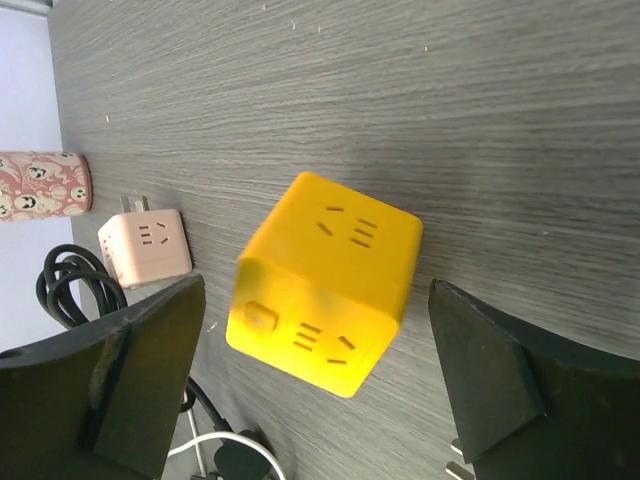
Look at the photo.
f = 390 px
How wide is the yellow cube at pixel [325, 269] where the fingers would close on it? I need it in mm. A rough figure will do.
A grasp on the yellow cube at pixel [325, 269] requires a jaw opening of about 53 millimetres.
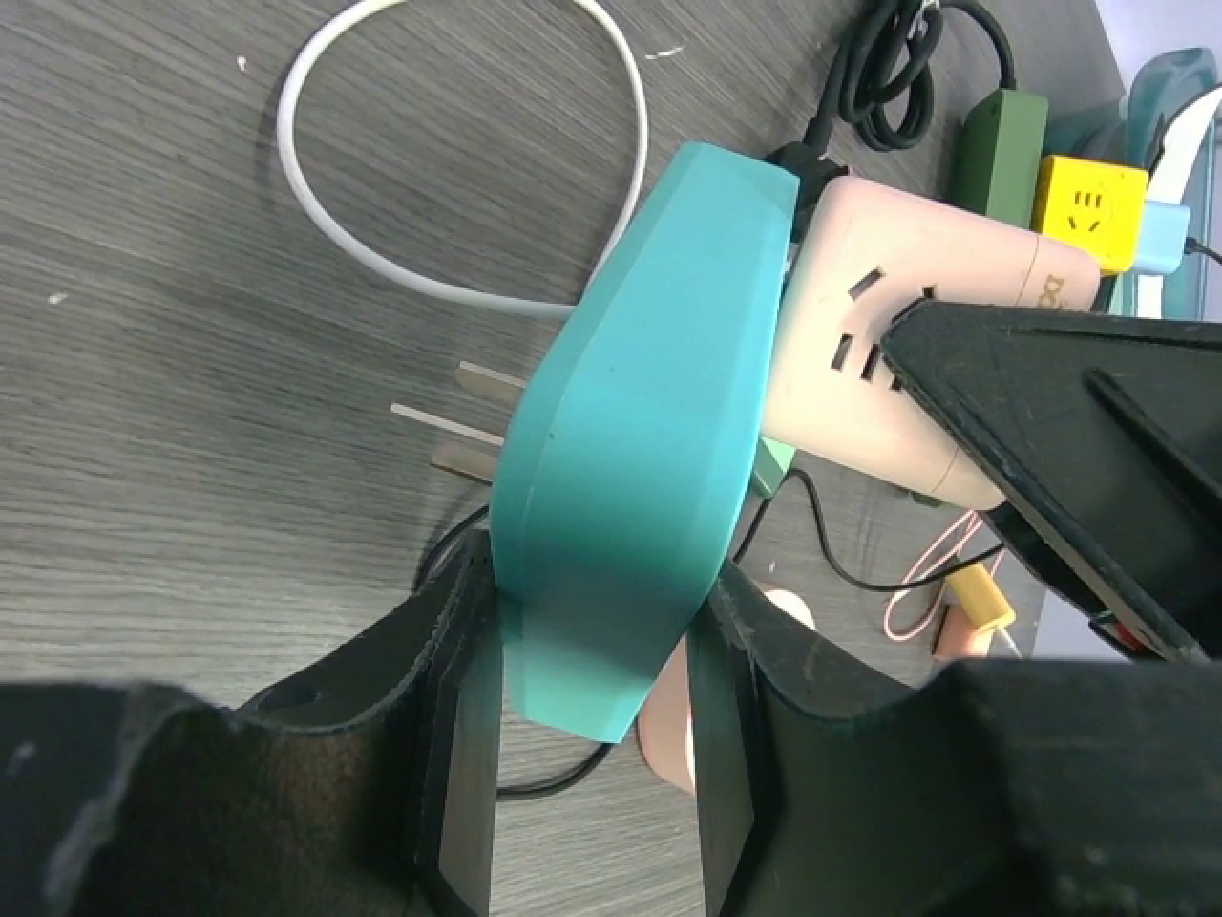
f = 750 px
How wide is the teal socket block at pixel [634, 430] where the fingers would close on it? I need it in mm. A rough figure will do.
A grasp on the teal socket block at pixel [634, 430] requires a jaw opening of about 30 millimetres.
